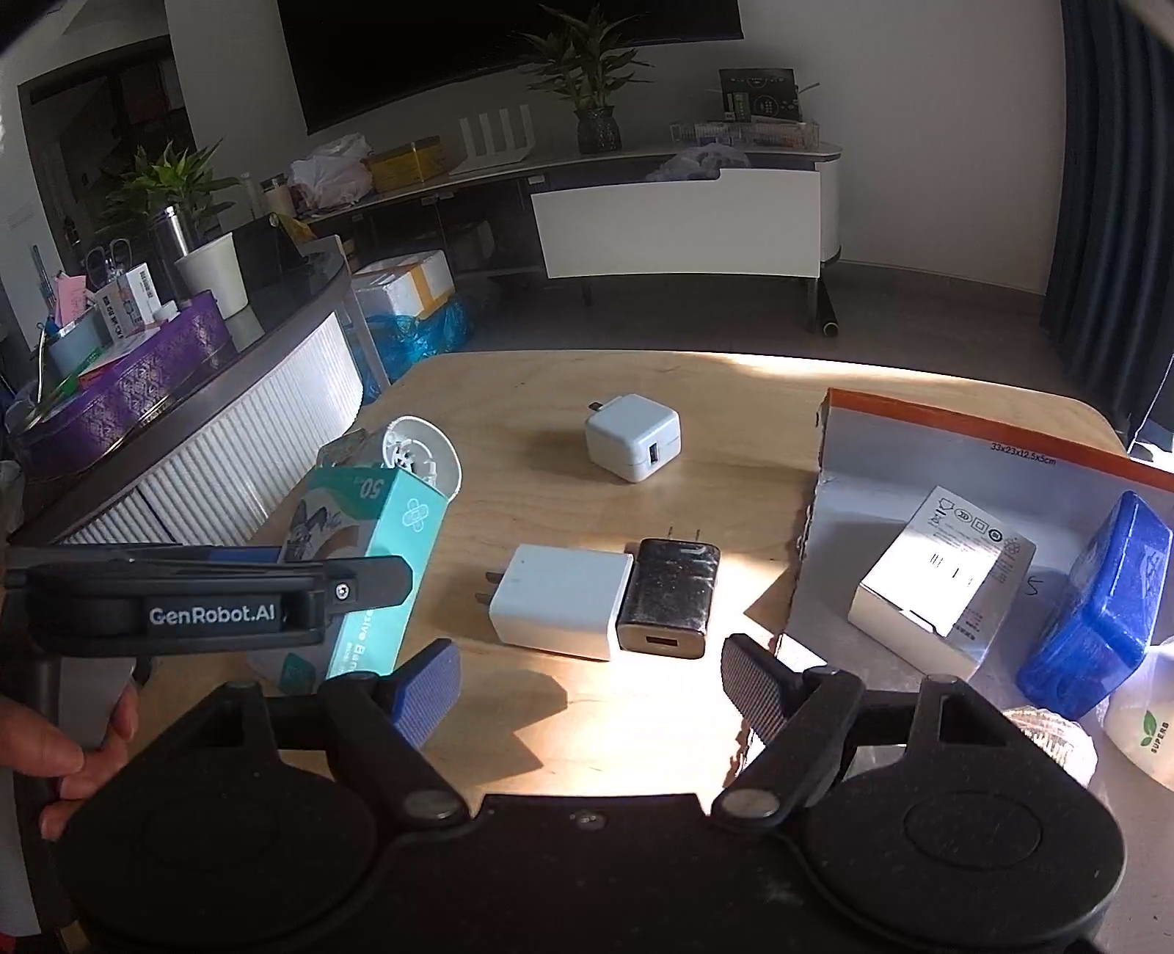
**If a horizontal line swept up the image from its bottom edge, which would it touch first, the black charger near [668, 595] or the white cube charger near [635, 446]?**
the black charger

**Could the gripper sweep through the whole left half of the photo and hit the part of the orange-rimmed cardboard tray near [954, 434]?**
no

